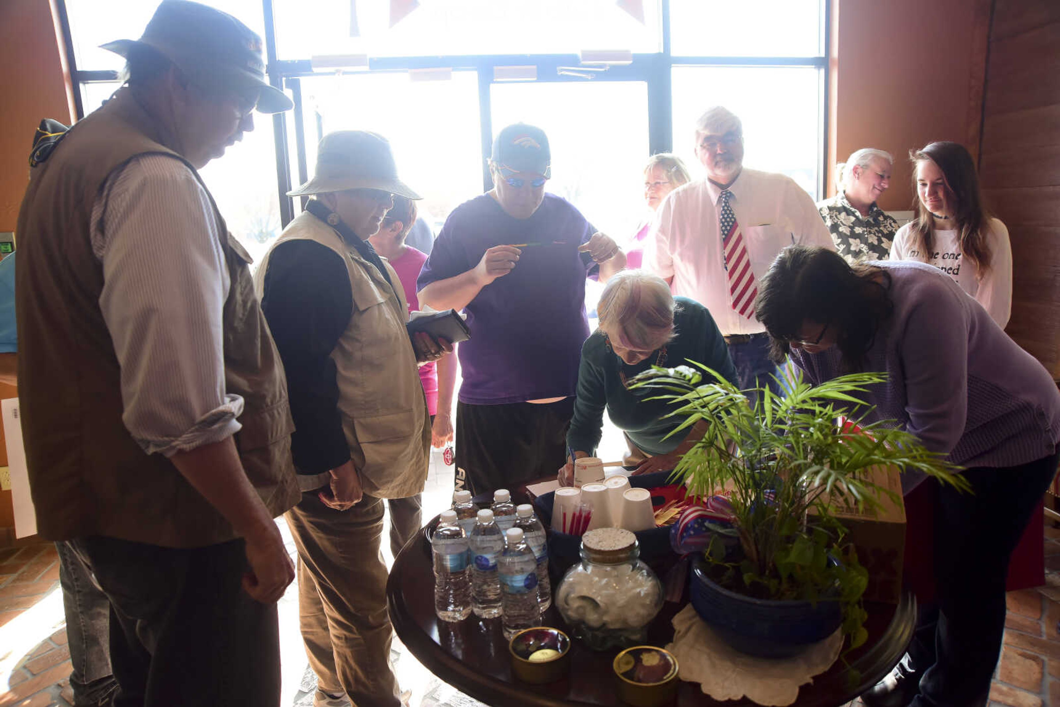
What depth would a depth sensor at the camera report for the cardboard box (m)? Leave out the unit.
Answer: 1.43
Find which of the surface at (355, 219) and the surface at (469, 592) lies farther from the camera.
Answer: surface at (355, 219)
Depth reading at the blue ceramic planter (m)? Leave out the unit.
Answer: 1.22
